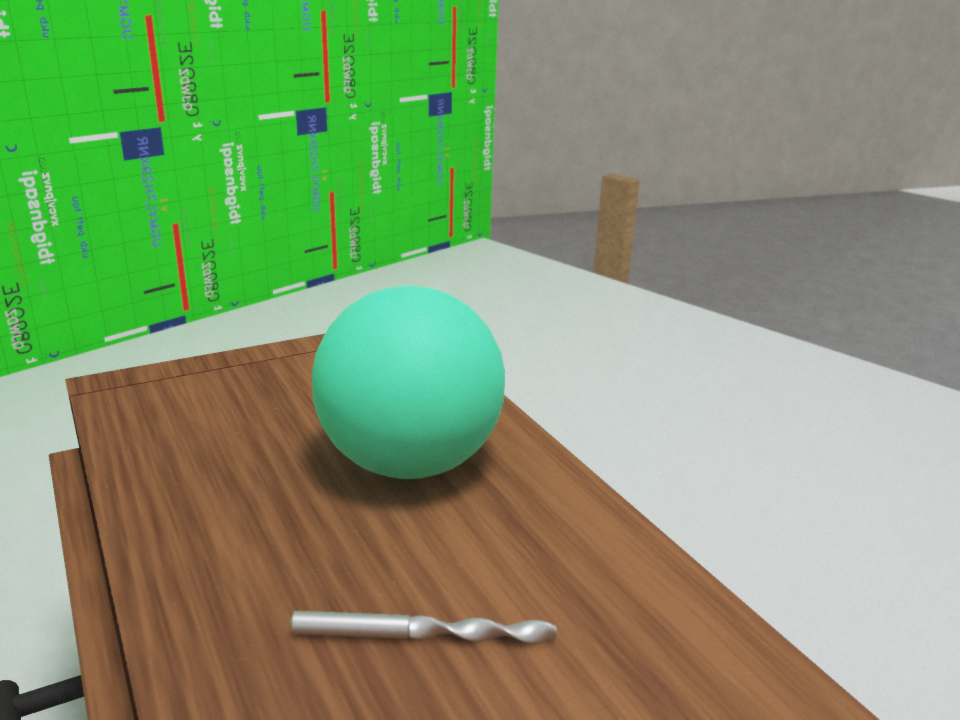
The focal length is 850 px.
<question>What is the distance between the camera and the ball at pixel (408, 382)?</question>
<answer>It's 0.261 meters away.</answer>
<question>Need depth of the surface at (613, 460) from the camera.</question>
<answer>Close to 0.624 meters.</answer>
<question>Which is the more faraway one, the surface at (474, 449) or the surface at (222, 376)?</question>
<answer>My answer is the surface at (222, 376).</answer>
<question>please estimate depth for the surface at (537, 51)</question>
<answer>Depth: 3.299 meters.</answer>
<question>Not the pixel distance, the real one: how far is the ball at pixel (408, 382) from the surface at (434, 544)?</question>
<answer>Looks like 0.052 meters.</answer>
